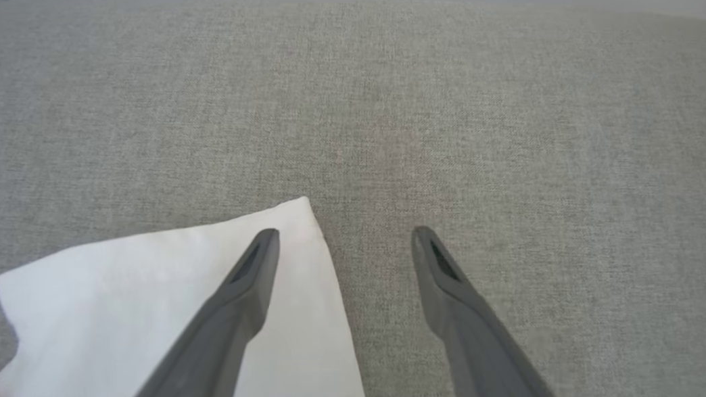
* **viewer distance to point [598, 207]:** 5.6 in
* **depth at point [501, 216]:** 5.5 in
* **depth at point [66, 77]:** 6.7 in
